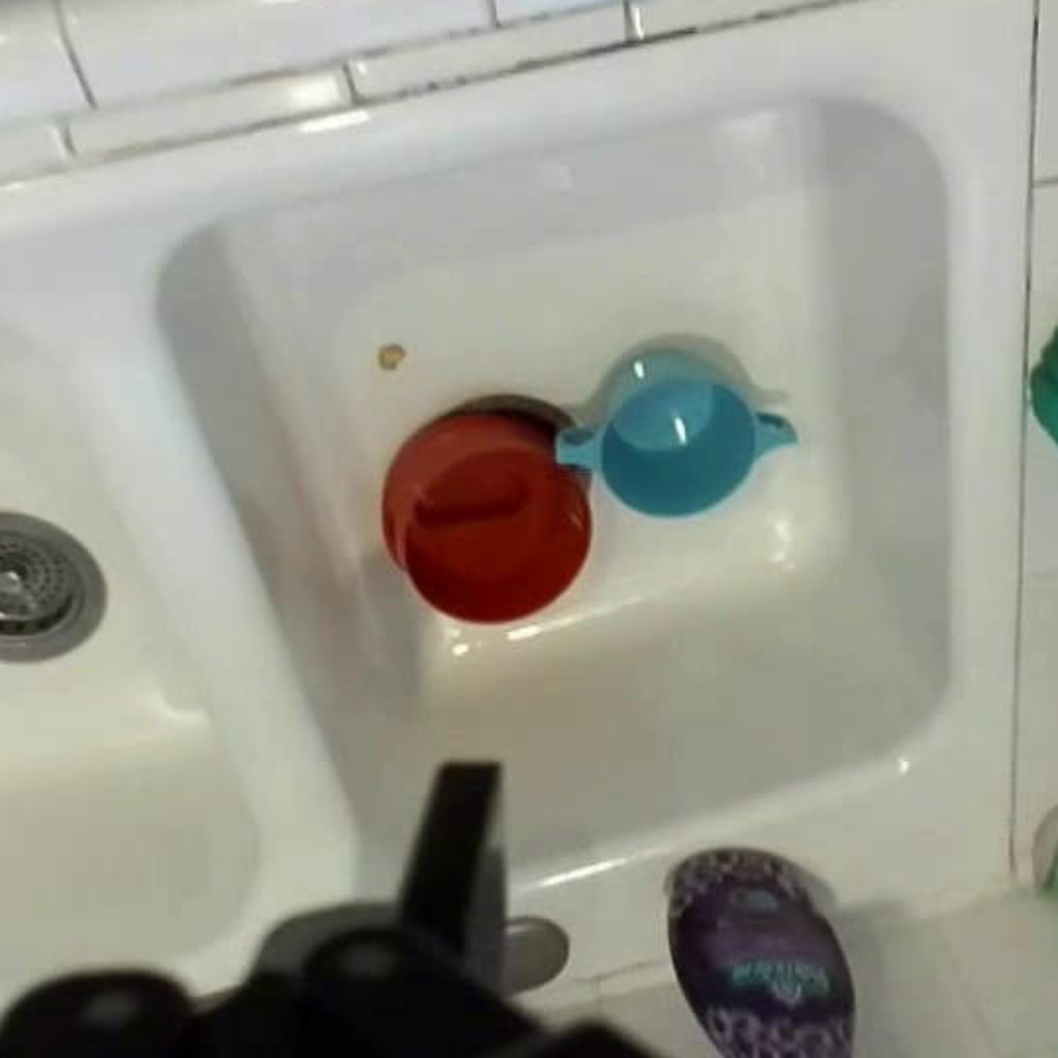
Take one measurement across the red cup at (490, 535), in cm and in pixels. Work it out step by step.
Physical span ~ 13.5 cm
Edge pixels: (454, 413), (516, 620)
Apparent span = sqrt((516 - 454)**2 + (620 - 413)**2) = 216 px
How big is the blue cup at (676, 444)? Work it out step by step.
Physical span ~ 10.1 cm
Edge pixels: (602, 388), (735, 489)
Apparent span = sqrt((735 - 602)**2 + (489 - 388)**2) = 167 px
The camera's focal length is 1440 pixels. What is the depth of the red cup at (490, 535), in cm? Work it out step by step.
Depth = focal length * physical span / apparent span = 1440 * 13.5 / 216 = 90.0 cm
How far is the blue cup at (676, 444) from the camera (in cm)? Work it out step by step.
Depth = focal length * physical span / apparent span = 1440 * 10.1 / 167 = 87.1 cm
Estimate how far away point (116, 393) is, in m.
0.645
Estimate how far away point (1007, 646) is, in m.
0.819
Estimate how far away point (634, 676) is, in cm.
95.5
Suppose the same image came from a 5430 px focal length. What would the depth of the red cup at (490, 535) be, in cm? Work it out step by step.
Depth = focal length * physical span / apparent span = 5430 * 13.5 / 216 = 339.4 cm
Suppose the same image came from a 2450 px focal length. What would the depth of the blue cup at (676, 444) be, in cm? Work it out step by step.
Depth = focal length * physical span / apparent span = 2450 * 10.1 / 167 = 148.2 cm
